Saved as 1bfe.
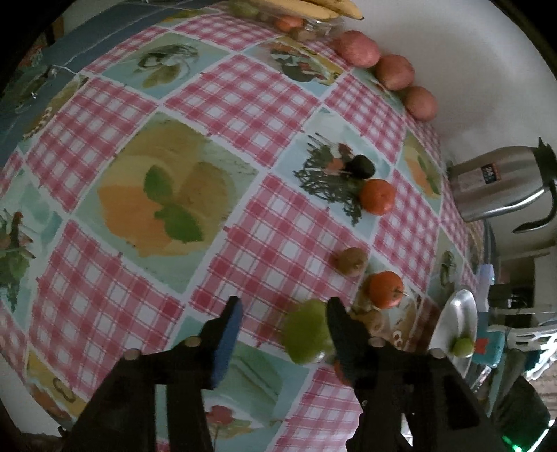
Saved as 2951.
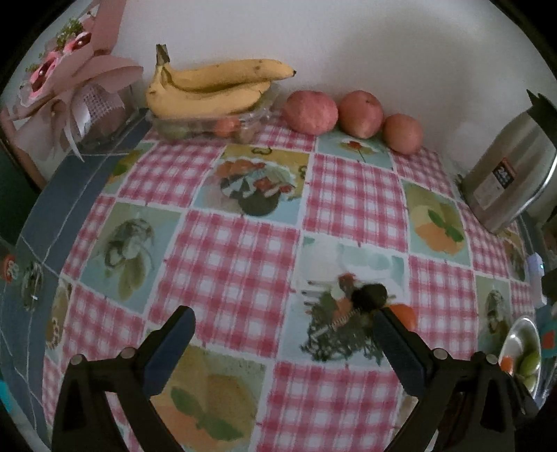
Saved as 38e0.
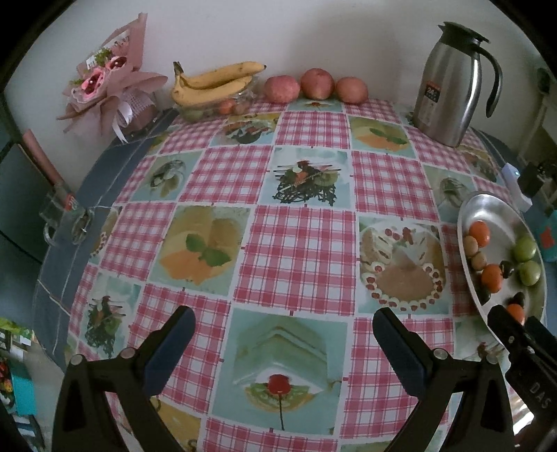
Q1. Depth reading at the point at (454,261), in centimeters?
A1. 20.3 cm

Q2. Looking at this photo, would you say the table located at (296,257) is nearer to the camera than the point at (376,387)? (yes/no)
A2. No

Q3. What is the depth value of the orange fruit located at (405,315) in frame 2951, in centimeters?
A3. 14.9 cm

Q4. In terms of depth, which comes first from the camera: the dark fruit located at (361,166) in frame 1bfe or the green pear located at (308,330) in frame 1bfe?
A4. The green pear

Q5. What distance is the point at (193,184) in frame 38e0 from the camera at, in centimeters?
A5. 30.0 cm

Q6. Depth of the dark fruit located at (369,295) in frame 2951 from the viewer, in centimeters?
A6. 17.0 cm

